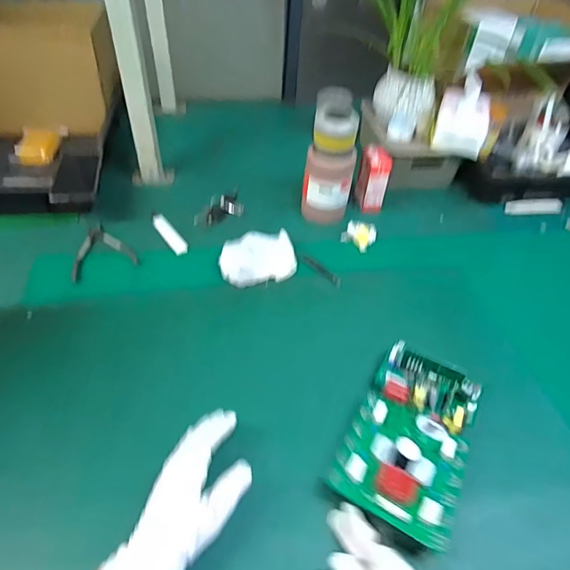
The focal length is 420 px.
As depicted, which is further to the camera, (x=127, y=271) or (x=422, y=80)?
(x=422, y=80)

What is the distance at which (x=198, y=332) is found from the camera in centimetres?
63.0

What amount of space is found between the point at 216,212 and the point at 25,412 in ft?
1.517

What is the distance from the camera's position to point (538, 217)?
86.6 centimetres

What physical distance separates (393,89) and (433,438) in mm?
687

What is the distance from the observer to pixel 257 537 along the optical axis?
1.488 feet

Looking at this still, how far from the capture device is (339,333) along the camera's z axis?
2.115 feet

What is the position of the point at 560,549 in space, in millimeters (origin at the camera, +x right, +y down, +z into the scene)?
(284, 274, 458)

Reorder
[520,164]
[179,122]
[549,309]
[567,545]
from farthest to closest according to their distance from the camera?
1. [179,122]
2. [520,164]
3. [549,309]
4. [567,545]

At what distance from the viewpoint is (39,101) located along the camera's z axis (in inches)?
35.36

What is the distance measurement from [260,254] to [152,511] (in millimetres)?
415

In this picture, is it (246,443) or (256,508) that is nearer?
(256,508)

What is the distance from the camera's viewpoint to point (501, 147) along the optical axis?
3.346 feet

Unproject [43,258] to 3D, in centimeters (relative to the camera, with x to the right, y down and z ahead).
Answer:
(-40.6, -4.5, 67.9)

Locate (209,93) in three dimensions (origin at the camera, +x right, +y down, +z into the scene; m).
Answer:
(-0.445, -1.125, 2.400)

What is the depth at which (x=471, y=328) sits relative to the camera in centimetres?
68.6

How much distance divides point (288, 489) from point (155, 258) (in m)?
0.428

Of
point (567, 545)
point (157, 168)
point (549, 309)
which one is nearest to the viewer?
point (567, 545)

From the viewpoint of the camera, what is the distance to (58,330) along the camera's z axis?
0.597 m

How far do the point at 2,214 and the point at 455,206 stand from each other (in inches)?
34.91

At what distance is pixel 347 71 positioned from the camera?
116.6 cm

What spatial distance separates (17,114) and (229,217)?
23.45 inches

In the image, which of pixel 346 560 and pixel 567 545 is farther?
pixel 567 545
